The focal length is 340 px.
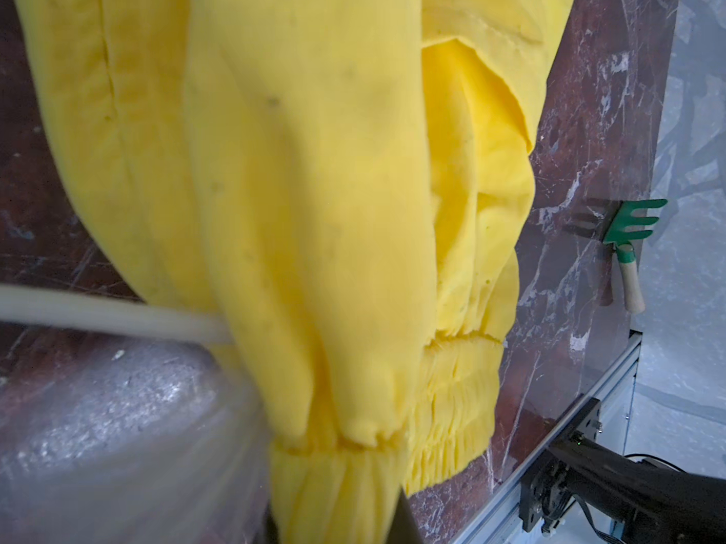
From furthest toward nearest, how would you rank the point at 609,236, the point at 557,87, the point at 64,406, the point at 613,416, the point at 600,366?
the point at 613,416, the point at 600,366, the point at 609,236, the point at 557,87, the point at 64,406

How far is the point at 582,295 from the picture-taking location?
420 millimetres

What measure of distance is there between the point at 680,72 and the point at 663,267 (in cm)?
27.5

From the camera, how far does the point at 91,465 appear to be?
0.12 meters

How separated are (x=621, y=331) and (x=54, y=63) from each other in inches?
26.68

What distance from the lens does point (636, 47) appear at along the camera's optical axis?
39.9 centimetres

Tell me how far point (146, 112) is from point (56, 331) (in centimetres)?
7.1

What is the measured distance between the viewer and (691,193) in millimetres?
555

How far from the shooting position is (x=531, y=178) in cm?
16.5

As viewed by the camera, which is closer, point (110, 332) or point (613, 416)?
point (110, 332)

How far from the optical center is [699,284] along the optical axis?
572 mm

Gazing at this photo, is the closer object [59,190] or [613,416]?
[59,190]

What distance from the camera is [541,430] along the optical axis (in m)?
0.40

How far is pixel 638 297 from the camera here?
0.49 meters

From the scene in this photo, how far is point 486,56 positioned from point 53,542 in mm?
222

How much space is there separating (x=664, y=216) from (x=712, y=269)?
0.10m

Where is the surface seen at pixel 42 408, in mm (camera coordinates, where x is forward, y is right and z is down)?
(104, -104, 41)

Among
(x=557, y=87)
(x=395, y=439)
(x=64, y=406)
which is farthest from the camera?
(x=557, y=87)

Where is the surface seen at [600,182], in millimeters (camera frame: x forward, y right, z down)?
(396, 257, -93)

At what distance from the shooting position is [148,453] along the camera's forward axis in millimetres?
129

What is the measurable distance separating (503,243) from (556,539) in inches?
20.57

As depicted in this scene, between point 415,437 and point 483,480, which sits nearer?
point 415,437

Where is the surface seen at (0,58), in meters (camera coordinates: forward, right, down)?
(0.085, -0.098, -0.054)
